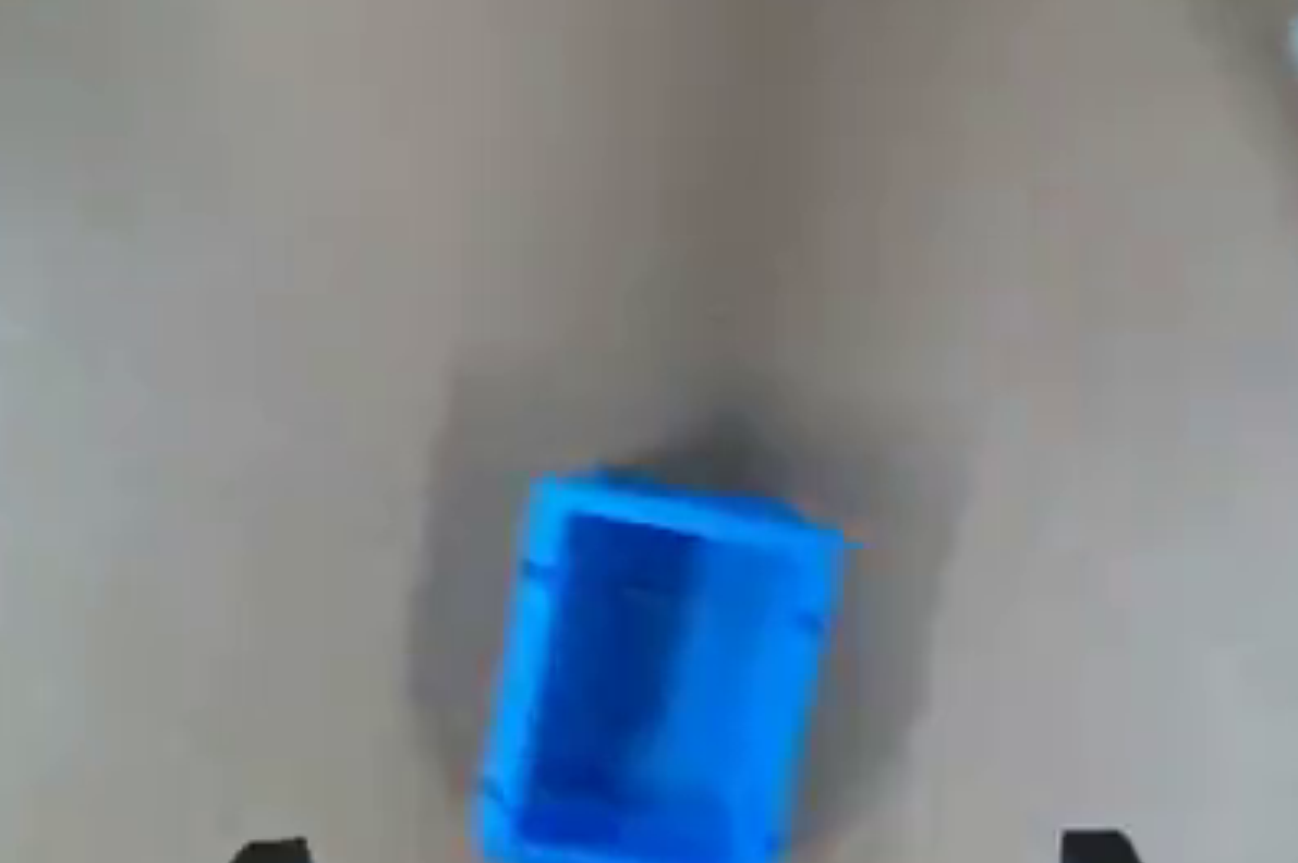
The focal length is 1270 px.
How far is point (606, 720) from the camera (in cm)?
55.3
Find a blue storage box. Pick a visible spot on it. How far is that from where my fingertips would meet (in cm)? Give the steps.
Where the fingertips would meet: at (700, 841), depth ≈ 15.6 cm
Blue storage box: at (675, 606), depth ≈ 54.8 cm
Forward = object depth − fingertip depth = 54.8 − 15.6 = 39.2 cm
Right of the fingertips ≈ -3.2 cm
Down from the fingertips ≈ 3.5 cm
Total distance = √(forward² + right² + down²) = √(39.2² + (-3.2)² + 3.5²) = 39.5 cm
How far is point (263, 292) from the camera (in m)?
0.53
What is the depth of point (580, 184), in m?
0.53
